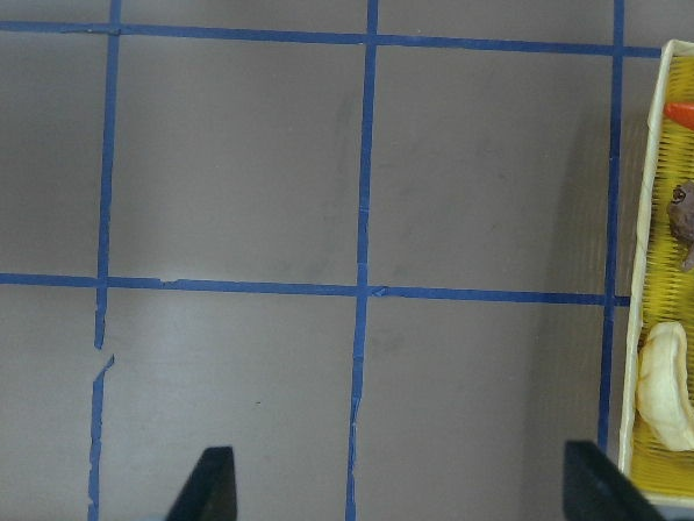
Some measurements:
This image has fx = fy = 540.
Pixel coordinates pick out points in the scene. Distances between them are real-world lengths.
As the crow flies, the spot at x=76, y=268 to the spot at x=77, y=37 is 214 millimeters.
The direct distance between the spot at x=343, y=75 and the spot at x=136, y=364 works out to 332 millimeters.
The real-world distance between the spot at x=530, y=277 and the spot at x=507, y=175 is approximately 99 millimeters.
